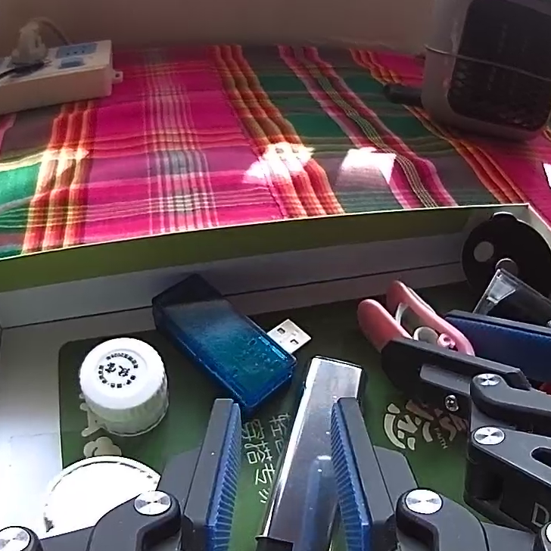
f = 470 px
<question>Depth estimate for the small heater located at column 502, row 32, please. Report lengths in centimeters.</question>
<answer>Somewhere near 27.1 cm.</answer>
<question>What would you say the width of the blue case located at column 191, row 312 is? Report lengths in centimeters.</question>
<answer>I'd put it at 2.3 cm.</answer>
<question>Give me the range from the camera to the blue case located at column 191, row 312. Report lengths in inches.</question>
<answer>Somewhere near 6.2 in.</answer>
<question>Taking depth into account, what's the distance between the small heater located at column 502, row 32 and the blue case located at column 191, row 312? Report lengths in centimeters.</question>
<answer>That's roughly 29.5 cm.</answer>
